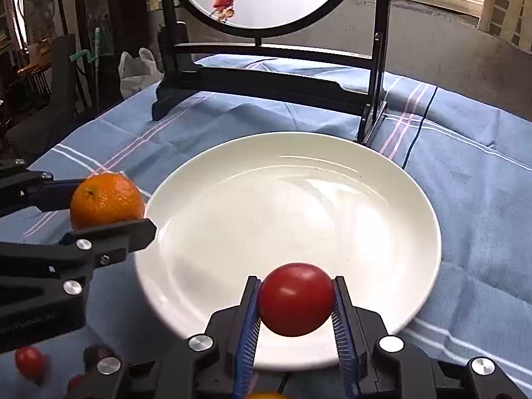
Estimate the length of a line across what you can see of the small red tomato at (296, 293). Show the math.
Actual span ≈ 2.7 cm
Endpoints: (296, 263), (296, 336)
Span in the image = 336 - 263 = 73 px
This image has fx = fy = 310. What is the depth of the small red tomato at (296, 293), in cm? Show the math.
Depth = focal length * actual span / span in the image = 310 * 2.7 / 73 = 11.5 cm
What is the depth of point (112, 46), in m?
1.231
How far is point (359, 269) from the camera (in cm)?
24.2
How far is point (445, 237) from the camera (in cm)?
27.1
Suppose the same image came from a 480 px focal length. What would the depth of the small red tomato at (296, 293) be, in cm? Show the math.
Depth = focal length * actual span / span in the image = 480 * 2.7 / 73 = 17.8 cm
